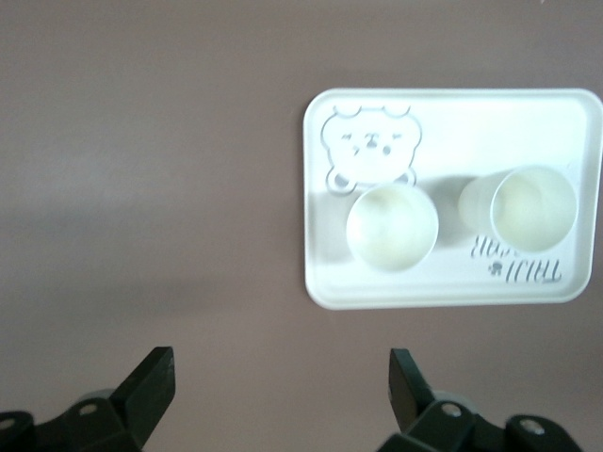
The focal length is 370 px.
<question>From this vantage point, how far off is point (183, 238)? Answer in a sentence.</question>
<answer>Relative to the camera, point (183, 238) sits at a depth of 37.9 cm.</answer>
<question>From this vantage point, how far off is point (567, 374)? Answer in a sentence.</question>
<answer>Relative to the camera, point (567, 374) sits at a depth of 41.5 cm.</answer>
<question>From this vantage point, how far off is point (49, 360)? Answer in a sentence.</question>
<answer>Relative to the camera, point (49, 360) sits at a depth of 39.1 cm.</answer>
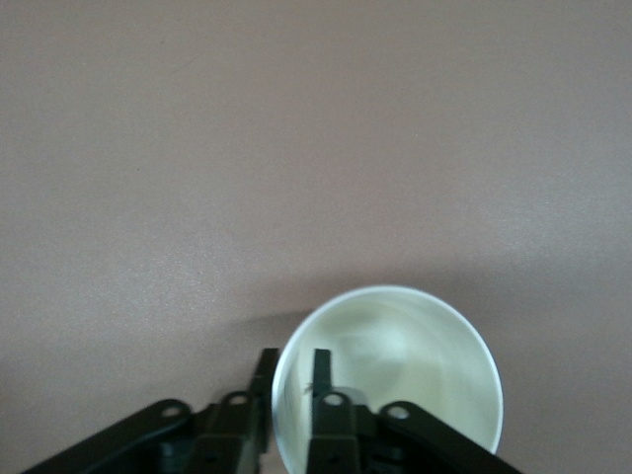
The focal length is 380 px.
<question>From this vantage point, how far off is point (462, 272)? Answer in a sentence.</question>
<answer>Relative to the camera, point (462, 272) sits at a depth of 21.5 cm.</answer>
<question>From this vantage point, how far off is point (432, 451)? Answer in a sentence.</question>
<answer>Relative to the camera, point (432, 451) sits at a depth of 9.5 cm.</answer>
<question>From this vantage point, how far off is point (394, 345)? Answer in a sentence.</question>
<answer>Relative to the camera, point (394, 345) sits at a depth of 19.2 cm.</answer>
